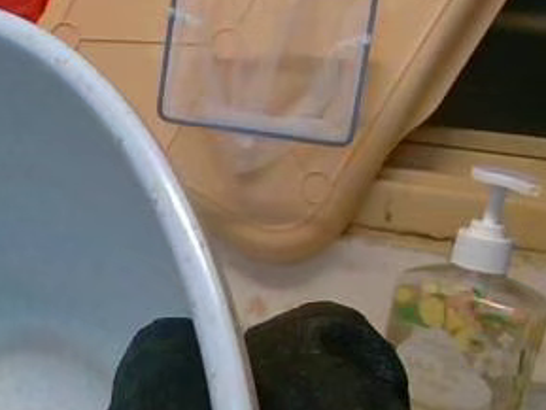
range to the spot at (218,97): 0.49 metres
the spot at (437,375) camera depth: 0.42 metres
farther from viewpoint the spot at (418,337) vs the spot at (131,27): The spot at (131,27)
range to the spot at (176,17): 0.49 metres
Euclidean distance the spot at (176,17) to the spot at (418,337): 0.24 metres
the spot at (286,286) distance to camera: 0.56 metres
viewer distance to the spot at (129,4): 0.53 metres
